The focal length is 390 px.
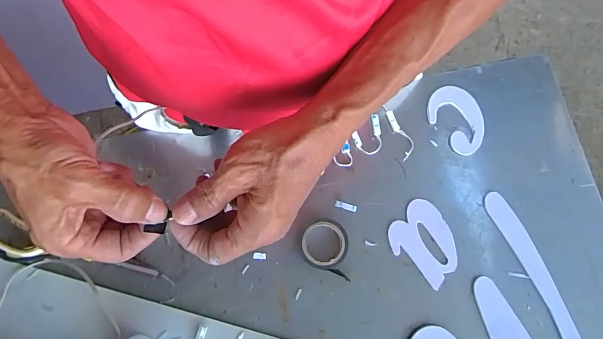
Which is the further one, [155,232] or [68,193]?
[155,232]

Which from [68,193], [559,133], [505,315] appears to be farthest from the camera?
[559,133]

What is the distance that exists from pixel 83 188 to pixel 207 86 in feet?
0.35

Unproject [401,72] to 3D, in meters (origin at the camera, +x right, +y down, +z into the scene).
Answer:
(0.069, -0.067, 0.273)

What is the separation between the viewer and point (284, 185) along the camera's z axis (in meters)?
0.26

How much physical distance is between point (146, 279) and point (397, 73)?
1.159ft

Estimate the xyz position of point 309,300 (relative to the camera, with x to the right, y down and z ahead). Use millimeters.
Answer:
(9, 148, 445)

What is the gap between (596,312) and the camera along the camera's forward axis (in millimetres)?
452

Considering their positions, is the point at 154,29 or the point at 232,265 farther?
the point at 232,265

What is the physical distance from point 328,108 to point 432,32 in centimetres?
9.0

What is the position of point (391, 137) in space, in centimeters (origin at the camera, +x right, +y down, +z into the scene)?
(11.2, -4.0, 48.8)

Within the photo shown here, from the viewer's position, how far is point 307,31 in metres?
0.25

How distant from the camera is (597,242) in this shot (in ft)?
1.54

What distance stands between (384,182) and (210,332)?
0.26 m

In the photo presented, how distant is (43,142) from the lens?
240 mm

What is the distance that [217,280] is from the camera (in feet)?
1.46

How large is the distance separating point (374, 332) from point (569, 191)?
0.30 meters

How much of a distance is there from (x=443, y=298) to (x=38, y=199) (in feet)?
1.33

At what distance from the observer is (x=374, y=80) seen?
0.883 ft

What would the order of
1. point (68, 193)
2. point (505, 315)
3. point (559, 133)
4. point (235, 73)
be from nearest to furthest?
point (68, 193) → point (235, 73) → point (505, 315) → point (559, 133)

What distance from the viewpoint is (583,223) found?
0.48 metres

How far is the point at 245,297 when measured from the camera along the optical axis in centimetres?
44.3

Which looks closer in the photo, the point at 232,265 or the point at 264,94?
the point at 264,94
